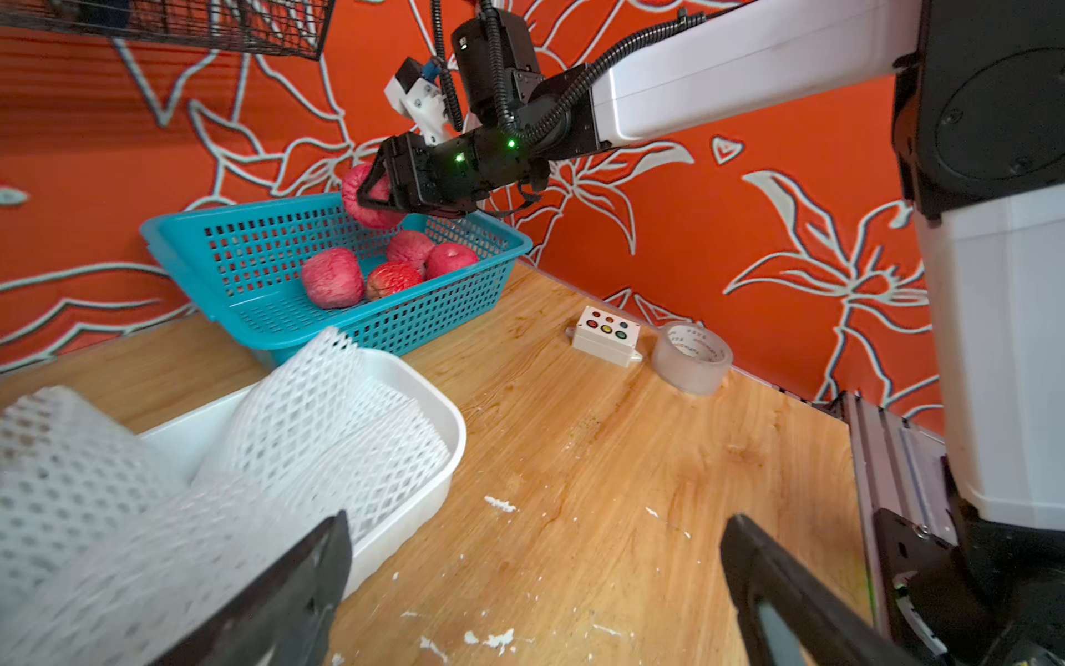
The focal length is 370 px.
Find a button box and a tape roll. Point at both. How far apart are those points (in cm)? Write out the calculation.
Button box: at (606, 334), depth ≈ 50.0 cm
Tape roll: at (691, 359), depth ≈ 46.8 cm
Difference in the image plane ≈ 10.4 cm
Depth difference = 50.0 − 46.8 = 3.2 cm
Total distance = √(difference in the image plane² + depth difference²) = √(10.4² + 3.2²) = 10.9 cm
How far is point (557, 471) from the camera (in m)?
0.359
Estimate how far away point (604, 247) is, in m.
0.693
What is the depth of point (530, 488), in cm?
34.0
